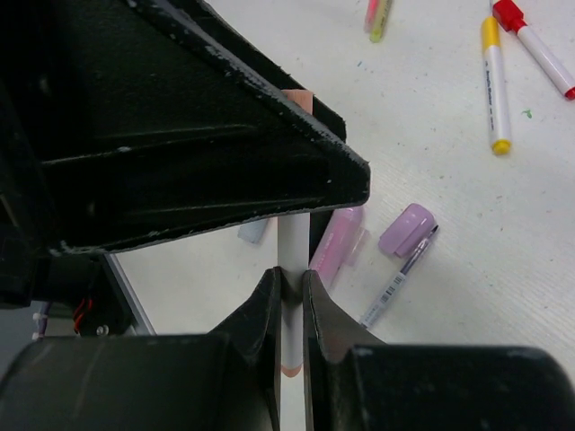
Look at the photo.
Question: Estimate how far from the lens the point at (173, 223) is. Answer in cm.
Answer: Approximately 9.3 cm.

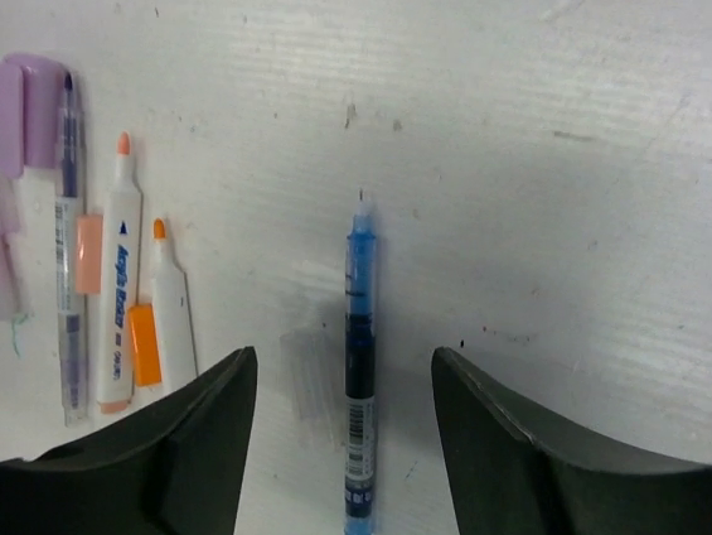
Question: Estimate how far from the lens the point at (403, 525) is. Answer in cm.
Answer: Approximately 17.1 cm.

